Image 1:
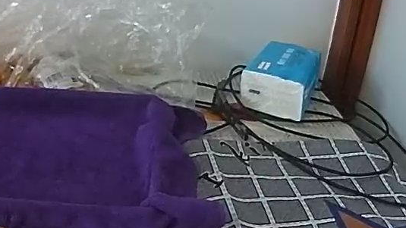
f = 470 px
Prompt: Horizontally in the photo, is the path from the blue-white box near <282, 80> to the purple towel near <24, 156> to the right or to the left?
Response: Left.

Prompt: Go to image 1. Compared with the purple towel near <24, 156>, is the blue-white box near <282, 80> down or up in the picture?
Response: Up.

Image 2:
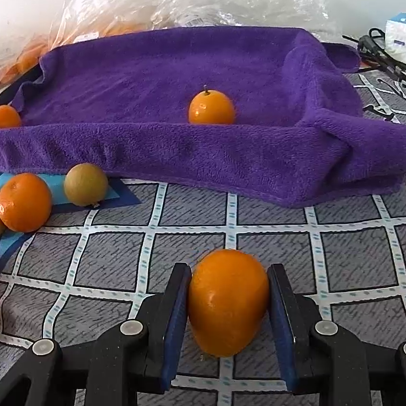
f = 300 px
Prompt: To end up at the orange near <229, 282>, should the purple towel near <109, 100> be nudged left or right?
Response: Right.

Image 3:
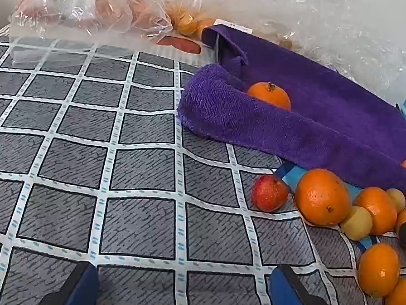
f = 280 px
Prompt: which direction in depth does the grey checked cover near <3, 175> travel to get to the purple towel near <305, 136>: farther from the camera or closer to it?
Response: Farther.

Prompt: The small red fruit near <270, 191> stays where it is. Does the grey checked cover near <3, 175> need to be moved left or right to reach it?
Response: Right.

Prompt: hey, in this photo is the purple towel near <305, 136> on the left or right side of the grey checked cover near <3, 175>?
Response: Right.

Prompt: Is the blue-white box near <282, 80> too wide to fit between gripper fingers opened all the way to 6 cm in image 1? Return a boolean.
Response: True

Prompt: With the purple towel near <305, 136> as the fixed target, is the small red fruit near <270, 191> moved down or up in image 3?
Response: Up.

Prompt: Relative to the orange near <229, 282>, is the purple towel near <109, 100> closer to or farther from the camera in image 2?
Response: Farther.

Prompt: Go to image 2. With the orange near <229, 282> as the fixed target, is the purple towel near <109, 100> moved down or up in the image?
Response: Down.

